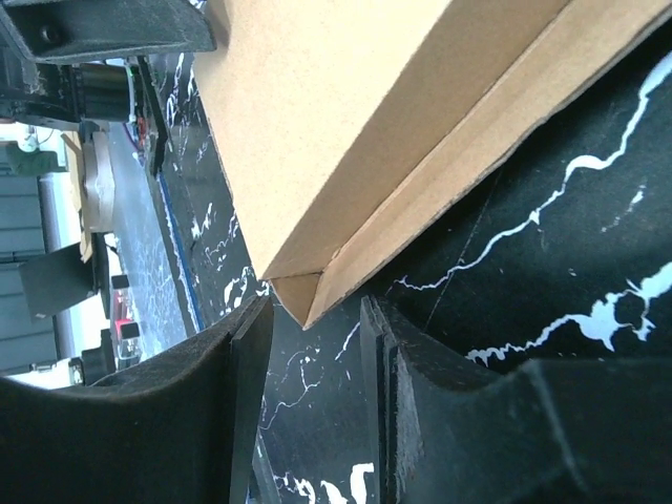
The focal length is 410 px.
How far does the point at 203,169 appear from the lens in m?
0.324

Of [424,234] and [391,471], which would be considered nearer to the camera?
[391,471]

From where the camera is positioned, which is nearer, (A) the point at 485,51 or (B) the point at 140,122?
(A) the point at 485,51

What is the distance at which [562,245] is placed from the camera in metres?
0.099

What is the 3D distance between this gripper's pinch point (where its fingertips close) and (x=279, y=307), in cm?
8.9

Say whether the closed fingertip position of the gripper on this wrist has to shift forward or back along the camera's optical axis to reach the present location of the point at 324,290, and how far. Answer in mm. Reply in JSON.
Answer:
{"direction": "forward", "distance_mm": 24}

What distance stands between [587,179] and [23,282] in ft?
5.255

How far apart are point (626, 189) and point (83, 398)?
102 millimetres

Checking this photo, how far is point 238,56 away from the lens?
16.5 cm

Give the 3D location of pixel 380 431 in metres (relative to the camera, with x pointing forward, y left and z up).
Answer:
(0.112, -0.012, -0.047)

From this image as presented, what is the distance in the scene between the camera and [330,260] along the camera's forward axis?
0.567 ft

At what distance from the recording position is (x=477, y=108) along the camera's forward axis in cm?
10.8

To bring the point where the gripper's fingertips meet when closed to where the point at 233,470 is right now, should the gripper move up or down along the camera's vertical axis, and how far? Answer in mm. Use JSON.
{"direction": "down", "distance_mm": 35}

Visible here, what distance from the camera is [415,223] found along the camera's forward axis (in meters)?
0.128

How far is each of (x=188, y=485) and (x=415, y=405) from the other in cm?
4.2

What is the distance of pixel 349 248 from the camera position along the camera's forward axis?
159mm

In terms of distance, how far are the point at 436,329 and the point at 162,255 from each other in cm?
43.5

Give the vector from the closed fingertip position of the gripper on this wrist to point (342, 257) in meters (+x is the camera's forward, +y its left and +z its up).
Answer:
(0.015, -0.010, 0.016)

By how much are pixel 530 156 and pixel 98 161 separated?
0.920 m

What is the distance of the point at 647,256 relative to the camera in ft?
0.278

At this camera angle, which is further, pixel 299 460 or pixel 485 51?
pixel 299 460

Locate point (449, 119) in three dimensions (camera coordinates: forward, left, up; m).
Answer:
(0.110, -0.030, 0.037)

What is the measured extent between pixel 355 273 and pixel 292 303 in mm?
39

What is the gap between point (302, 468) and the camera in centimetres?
23.4

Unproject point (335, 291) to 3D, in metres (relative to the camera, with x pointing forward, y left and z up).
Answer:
(0.165, 0.001, -0.014)

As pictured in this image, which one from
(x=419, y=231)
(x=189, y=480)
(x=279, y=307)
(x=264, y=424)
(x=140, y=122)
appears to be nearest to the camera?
(x=189, y=480)

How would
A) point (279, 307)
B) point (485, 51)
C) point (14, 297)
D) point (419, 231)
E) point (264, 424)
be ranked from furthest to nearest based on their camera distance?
point (14, 297)
point (264, 424)
point (279, 307)
point (419, 231)
point (485, 51)
